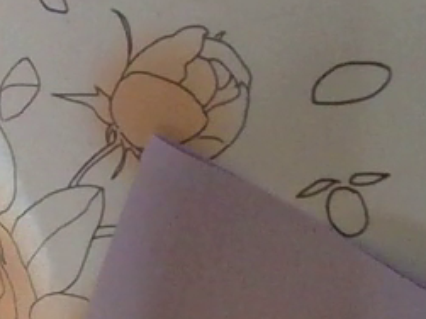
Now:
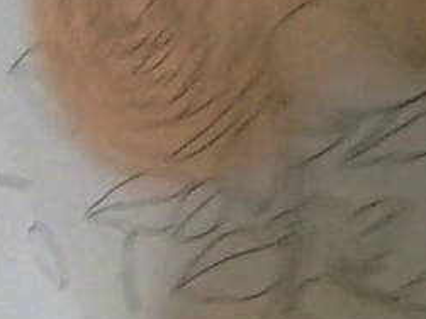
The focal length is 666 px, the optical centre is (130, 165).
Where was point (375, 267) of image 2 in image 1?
moved
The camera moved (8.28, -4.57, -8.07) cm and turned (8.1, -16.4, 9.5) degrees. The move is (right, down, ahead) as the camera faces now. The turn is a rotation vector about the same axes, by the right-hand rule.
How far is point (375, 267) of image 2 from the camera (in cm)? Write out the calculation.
Match in image 1: it moved, so can't triangulate
Depth ~ 6.5 cm
